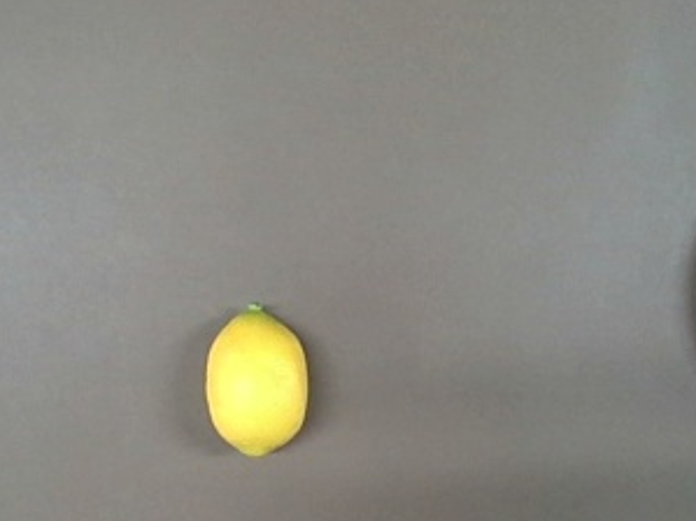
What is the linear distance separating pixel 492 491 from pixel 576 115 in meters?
0.253

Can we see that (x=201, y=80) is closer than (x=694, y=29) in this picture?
Yes

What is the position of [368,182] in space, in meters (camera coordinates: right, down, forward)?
(0.012, -0.049, 0.602)

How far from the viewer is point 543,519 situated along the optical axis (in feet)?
1.986

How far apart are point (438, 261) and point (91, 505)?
27.9 cm

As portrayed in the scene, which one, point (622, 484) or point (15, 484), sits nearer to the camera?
point (15, 484)

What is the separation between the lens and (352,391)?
59.3 cm

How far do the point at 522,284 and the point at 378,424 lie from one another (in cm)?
13.2

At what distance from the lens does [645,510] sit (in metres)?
0.615

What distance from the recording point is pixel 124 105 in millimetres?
583

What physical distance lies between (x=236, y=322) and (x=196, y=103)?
5.72 inches

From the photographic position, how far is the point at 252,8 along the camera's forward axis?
1.960 ft

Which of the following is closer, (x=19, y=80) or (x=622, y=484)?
(x=19, y=80)

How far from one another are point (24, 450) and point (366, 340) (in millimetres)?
236

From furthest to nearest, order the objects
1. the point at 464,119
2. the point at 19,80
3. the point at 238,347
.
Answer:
the point at 464,119 → the point at 19,80 → the point at 238,347

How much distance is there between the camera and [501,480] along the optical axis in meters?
0.603

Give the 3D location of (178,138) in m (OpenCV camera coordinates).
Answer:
(-0.110, -0.078, 0.587)

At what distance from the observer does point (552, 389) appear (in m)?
0.611

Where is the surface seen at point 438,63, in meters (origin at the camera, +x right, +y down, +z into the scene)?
(0.056, -0.125, 0.612)

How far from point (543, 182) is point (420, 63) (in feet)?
0.365

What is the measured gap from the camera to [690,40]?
0.635 meters

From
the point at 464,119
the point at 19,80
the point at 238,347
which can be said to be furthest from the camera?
the point at 464,119

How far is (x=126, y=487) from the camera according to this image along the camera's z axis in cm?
57.0
